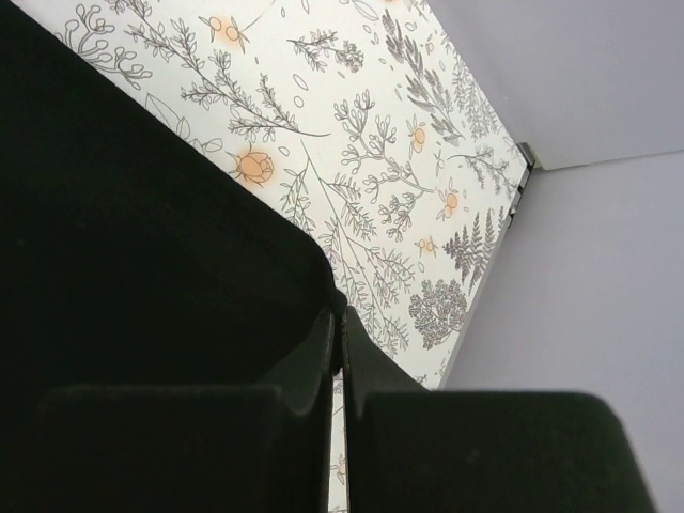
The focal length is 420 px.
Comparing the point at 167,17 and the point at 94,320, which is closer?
the point at 94,320

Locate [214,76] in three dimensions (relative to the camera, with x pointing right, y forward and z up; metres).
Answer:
(-0.063, 0.206, 0.091)

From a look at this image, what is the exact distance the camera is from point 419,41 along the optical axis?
29.8 centimetres

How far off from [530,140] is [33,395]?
1.372 feet

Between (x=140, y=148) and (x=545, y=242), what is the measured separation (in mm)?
350

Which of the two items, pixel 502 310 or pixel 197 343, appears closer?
pixel 197 343

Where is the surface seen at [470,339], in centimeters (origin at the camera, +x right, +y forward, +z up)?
(11.4, 37.3, -6.9)

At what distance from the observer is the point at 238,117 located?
8.44 inches

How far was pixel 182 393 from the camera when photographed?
0.034m

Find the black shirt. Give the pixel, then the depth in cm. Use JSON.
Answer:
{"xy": [129, 214], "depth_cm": 14.7}

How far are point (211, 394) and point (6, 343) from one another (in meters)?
0.138

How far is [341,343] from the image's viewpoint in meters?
0.110

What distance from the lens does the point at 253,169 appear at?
0.725ft

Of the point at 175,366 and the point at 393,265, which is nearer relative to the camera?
the point at 175,366

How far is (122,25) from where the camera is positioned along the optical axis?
0.589 ft

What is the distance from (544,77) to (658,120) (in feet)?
0.309

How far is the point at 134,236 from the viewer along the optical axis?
148mm

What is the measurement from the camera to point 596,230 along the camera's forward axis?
1.172 ft
